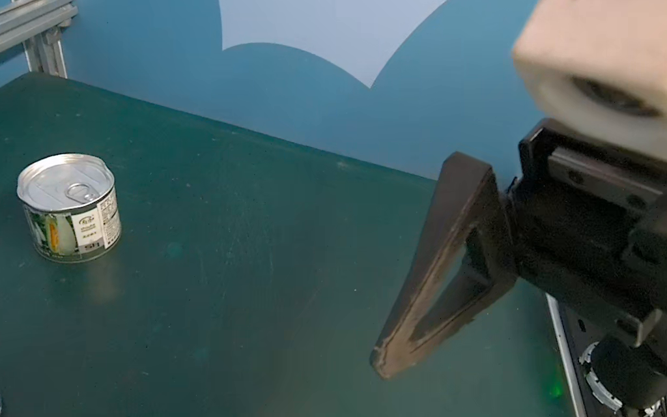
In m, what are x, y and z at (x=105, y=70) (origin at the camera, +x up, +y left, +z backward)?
(0.185, 0.324, -0.631)

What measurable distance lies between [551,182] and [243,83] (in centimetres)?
51.4

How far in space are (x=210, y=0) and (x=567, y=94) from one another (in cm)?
55.9

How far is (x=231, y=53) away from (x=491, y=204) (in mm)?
509

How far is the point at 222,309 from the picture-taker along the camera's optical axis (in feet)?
1.299

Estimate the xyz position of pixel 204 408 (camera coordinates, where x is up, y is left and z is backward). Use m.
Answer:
(-0.139, 0.095, -0.334)

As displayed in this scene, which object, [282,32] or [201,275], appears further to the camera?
[282,32]

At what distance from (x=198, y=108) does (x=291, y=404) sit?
1.434 feet

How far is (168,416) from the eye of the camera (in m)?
0.326

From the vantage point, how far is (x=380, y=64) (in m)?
0.565

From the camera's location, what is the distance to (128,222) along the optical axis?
0.442 metres

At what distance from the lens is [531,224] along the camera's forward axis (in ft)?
0.547

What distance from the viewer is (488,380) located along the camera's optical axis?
0.397 metres

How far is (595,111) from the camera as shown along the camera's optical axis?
3.31 inches

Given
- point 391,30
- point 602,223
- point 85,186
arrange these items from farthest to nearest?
point 391,30 → point 85,186 → point 602,223

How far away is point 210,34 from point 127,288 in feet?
1.103

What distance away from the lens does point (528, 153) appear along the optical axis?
159mm

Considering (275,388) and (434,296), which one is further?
(275,388)

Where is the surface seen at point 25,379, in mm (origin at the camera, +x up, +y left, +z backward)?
(-113, 219, -325)

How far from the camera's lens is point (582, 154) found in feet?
0.487

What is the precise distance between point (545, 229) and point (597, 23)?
0.344ft

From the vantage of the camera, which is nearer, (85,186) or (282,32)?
(85,186)

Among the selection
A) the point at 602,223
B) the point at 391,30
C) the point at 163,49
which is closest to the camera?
the point at 602,223
